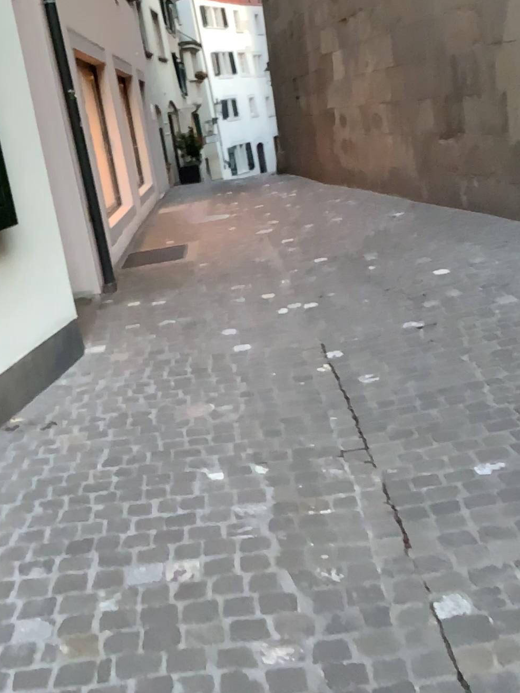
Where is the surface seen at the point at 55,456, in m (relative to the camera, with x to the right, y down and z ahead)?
(-0.85, 0.46, 3.51)

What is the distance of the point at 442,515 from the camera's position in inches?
107

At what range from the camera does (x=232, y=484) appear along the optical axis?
3.10 metres

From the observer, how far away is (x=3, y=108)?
4222 millimetres

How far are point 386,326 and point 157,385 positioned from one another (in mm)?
1309

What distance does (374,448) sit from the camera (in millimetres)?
3268

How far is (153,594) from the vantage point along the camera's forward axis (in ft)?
8.04

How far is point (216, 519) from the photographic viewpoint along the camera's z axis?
285 centimetres

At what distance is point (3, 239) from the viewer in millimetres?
4082

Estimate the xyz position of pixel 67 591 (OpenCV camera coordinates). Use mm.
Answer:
(-570, 719, 2510)

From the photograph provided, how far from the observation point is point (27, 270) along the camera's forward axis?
14.3 feet

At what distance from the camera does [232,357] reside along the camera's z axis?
4.56 m

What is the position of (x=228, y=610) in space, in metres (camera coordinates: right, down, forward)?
(-0.09, 0.72, 2.35)
